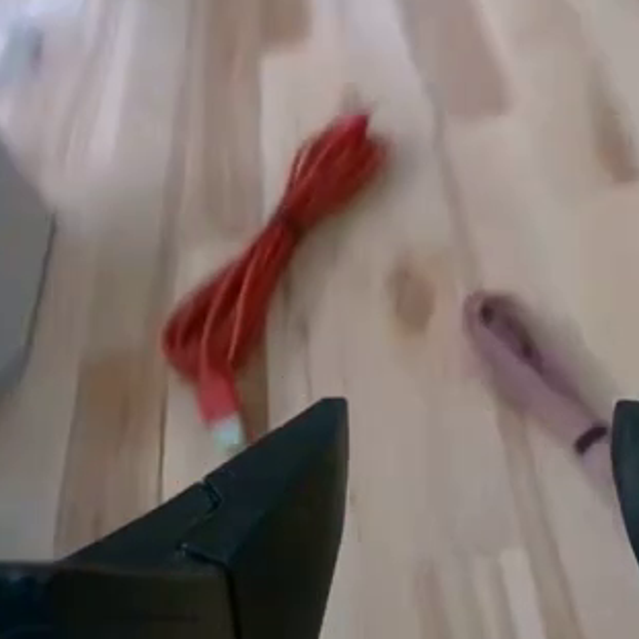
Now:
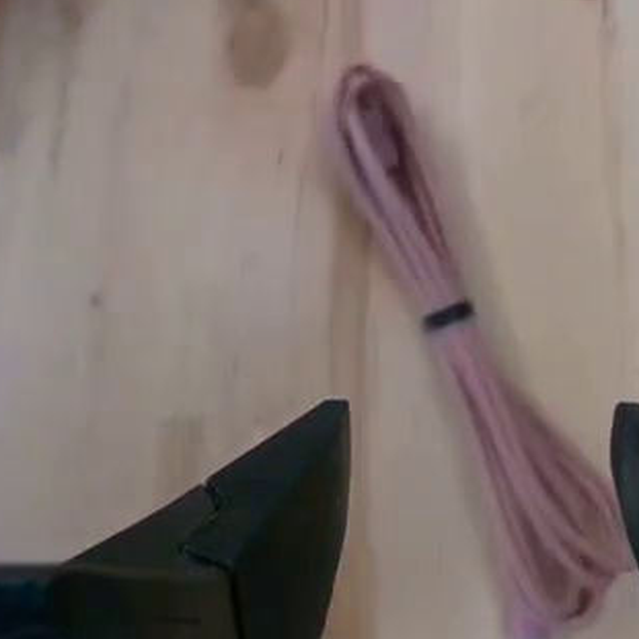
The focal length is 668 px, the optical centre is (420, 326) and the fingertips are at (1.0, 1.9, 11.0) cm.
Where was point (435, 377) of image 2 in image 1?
[594, 486]
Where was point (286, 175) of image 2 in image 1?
[453, 382]
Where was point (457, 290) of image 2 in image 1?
[591, 418]
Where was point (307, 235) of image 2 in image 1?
[477, 415]
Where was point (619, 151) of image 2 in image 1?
out of view
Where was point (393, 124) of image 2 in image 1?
[510, 320]
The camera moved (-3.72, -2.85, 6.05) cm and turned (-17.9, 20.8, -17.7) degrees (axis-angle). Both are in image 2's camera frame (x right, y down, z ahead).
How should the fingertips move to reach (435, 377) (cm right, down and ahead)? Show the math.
Same point in image 1: (594, 486)
Lens distortion: small
Without the rotation = (594, 486) rotated by (17.9, -20.8, 17.7) degrees = (325, 280)
Shift in x = 325 - 435 = -110 px
Pixels from centre = 325 - 420 = -95 px
Depth = (focal length × move right - pixels from centre × move ahead) / shift = (668 × (-3.72) - (-95) × 6.05) / (-110) = (-2484.96 - (-574.75)) / (-110) = -1910.21 / (-110) = 17.4 cm
Right of the camera = (x - centre x) × depth / focal length = (435 - 420) × 17.4 / 668 = 0.4 cm
Down from the camera = (y - centre y) × depth / focal length = (377 - 326) × 17.4 / 668 = 1.3 cm
From the fingertips = (right, down, depth) - fingertips = (0.4, 1.3, 17.4) - (1.0, 1.9, 11.0) = (-0.6, -0.6, 6.4) cm
Would the fingertips close on that exact spot? no
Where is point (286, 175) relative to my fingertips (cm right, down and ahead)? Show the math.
Same point in image 1: (453, 382)
Lens distortion: small
Without the rotation = (453, 382) rotated by (17.9, -20.8, 17.7) degrees = (217, 137)
Shift in x = 217 - 286 = -69 px
Pixels from centre = 217 - 420 = -203 px
Depth = (focal length × move right - pixels from centre × move ahead) / shift = (668 × (-3.72) - (-203) × 6.05) / (-69) = (-2484.96 - (-1228.15)) / (-69) = -1256.81 / (-69) = 18.2 cm
Right of the camera = (x - centre x) × depth / focal length = (286 - 420) × 18.2 / 668 = -3.7 cm
Down from the camera = (y - centre y) × depth / focal length = (175 - 326) × 18.2 / 668 = -4.1 cm
From the fingertips = (right, down, depth) - fingertips = (-3.7, -4.1, 18.2) - (1.0, 1.9, 11.0) = (-4.7, -6.0, 7.2) cm
Would the fingertips close on that exact spot? no
